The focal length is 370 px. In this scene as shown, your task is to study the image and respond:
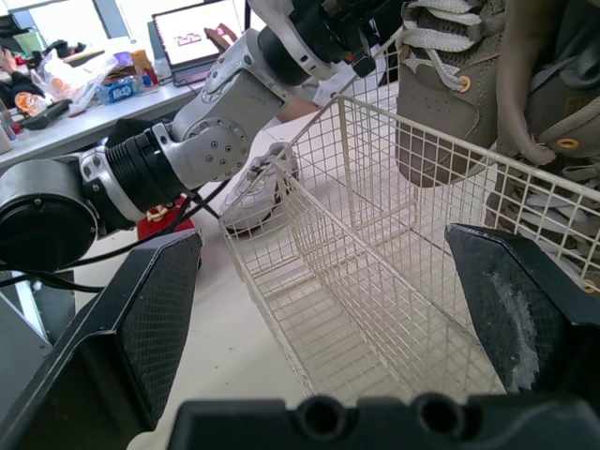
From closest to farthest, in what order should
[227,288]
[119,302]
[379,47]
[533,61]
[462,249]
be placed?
[119,302], [462,249], [533,61], [379,47], [227,288]

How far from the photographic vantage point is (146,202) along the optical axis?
0.278 metres

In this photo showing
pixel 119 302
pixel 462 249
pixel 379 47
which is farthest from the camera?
pixel 379 47

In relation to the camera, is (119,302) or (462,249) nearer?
(119,302)

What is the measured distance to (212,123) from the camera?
26.5cm

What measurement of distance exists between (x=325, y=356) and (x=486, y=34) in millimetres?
259

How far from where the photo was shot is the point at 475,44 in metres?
0.200

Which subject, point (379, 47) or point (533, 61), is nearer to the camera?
point (533, 61)

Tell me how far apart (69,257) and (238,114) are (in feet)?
0.520

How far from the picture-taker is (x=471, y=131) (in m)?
0.229

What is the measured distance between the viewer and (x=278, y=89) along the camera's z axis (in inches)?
10.34

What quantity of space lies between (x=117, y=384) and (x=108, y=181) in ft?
0.776

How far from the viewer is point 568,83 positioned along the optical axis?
0.506 feet

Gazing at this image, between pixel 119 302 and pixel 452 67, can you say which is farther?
pixel 452 67

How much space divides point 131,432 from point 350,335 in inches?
11.00

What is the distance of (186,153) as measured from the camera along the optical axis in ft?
0.877

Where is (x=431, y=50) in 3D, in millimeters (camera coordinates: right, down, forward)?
(77, -103, 214)

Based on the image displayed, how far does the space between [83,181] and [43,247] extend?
0.178 feet

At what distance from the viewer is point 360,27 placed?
23.1cm

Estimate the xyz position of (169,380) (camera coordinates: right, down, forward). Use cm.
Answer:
(-2.8, 3.2, 7.6)

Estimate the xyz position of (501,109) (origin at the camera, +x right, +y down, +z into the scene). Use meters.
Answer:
(0.096, -0.056, 0.175)

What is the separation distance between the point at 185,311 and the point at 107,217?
22.3cm

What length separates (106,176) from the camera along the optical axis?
0.863 ft
